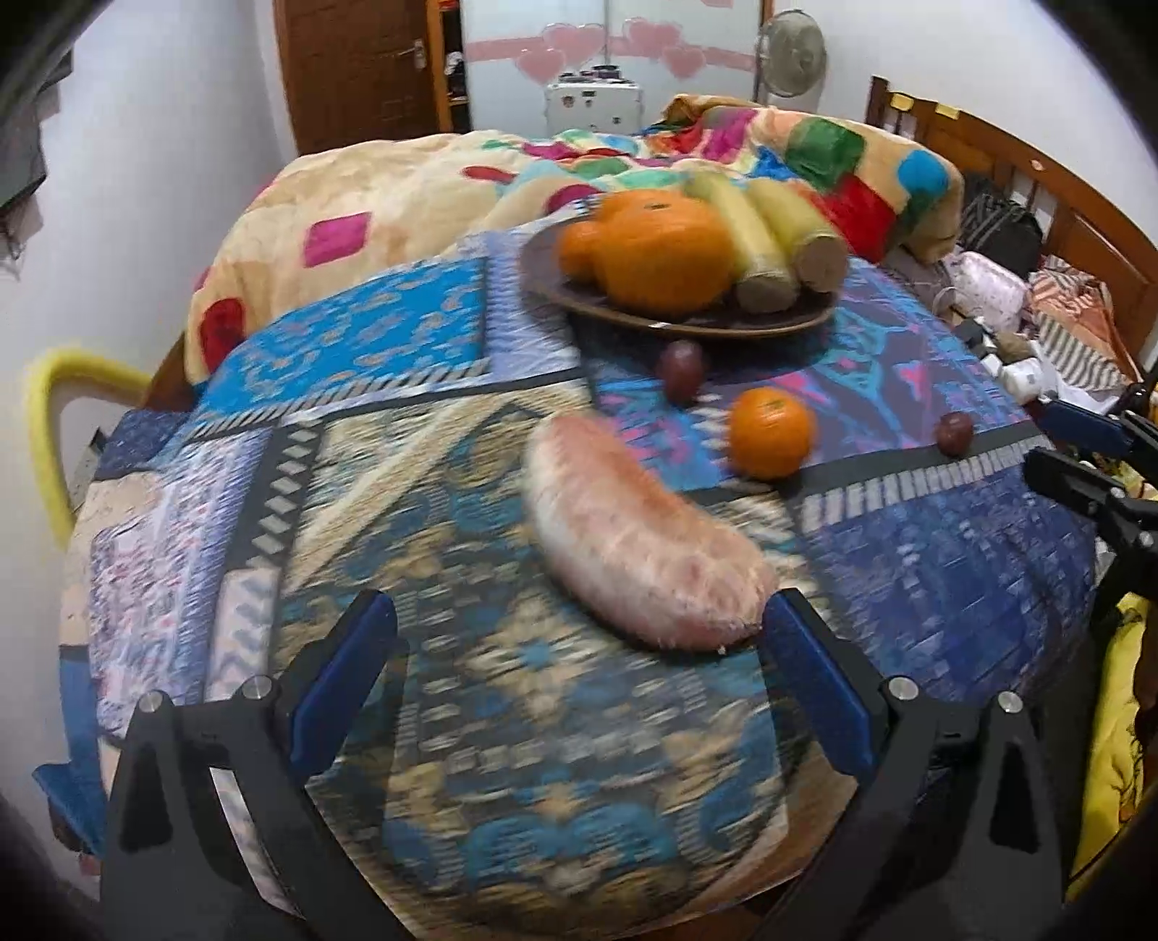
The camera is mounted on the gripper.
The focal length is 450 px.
the patterned bedspread located at (533, 772) distance from viewpoint: 91 millimeters
the dark purple fruit located at (681, 364) distance from viewpoint: 174 millimeters
the dark purple fruit located at (681, 364)_width: 19 millimeters
the patterned bedspread located at (533, 772) / the dark purple fruit located at (681, 364) distance: 153 millimeters
